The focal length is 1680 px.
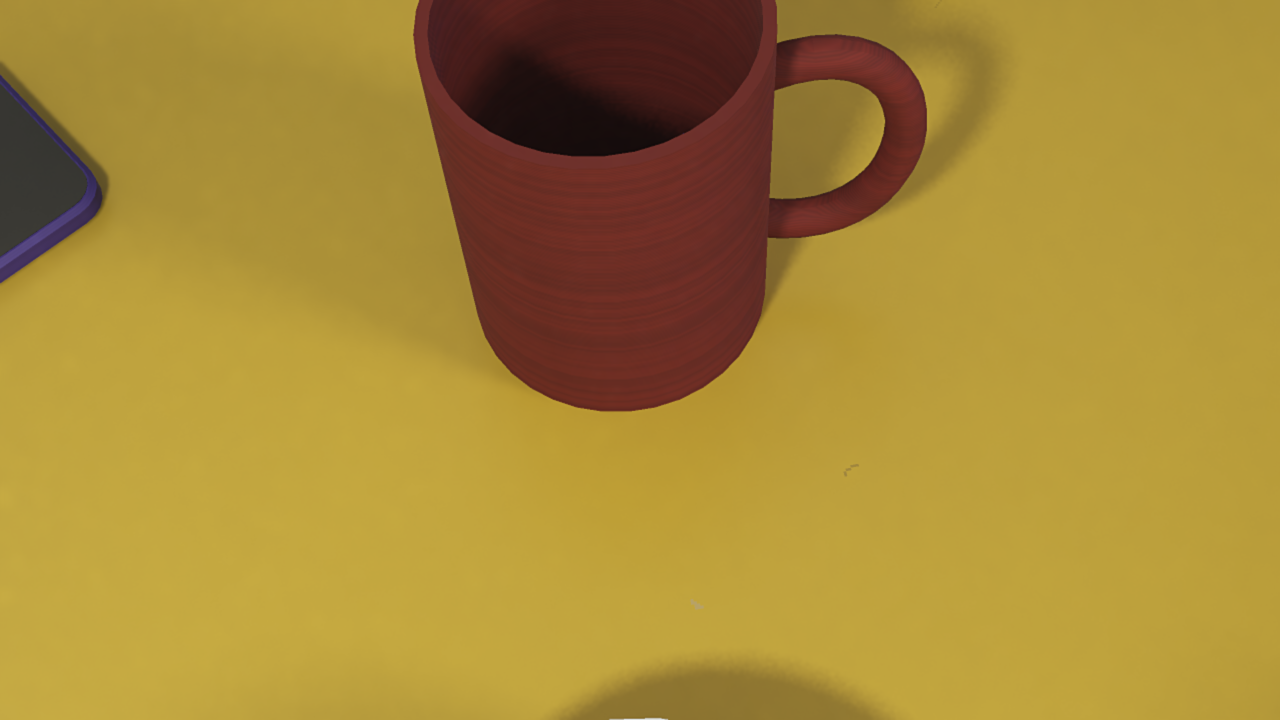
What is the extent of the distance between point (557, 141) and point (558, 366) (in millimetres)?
67

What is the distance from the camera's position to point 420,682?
1.293 feet

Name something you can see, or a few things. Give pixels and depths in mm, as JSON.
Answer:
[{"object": "mug", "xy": [650, 225], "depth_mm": 356}]

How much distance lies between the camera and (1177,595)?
397 millimetres

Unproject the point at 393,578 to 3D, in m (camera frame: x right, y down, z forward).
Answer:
(-0.060, 0.053, 0.407)

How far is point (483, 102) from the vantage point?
0.41 meters

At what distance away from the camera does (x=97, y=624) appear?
404 mm

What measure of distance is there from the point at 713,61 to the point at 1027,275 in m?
0.10

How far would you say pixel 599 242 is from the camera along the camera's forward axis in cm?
35.9

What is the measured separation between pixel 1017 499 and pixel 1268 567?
60 mm

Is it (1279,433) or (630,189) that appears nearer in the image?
(630,189)

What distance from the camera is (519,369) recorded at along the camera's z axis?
0.43 m

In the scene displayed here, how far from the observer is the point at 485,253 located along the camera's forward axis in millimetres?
384

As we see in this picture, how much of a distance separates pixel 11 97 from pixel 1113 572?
0.32 m

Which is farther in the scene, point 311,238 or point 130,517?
point 311,238

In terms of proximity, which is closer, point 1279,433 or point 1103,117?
point 1279,433

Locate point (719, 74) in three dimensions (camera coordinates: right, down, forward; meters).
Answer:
(0.019, -0.069, 0.406)

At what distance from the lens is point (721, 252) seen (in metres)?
0.38
